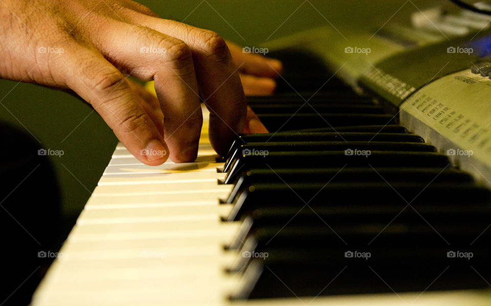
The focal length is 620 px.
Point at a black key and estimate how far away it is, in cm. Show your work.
Position in the image: (347, 177)
Edge pixels: (234, 181), (469, 175)
Size in the image = sqrt((469 - 234)^2 + (181 - 175)^2) = 235 px
True size: about 8.3 cm
Depth = focal length * true size / size in the image = 620 * 8.3 / 235 = 21.9 cm
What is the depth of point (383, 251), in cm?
18.2
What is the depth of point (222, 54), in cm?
25.9
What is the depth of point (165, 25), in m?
0.28
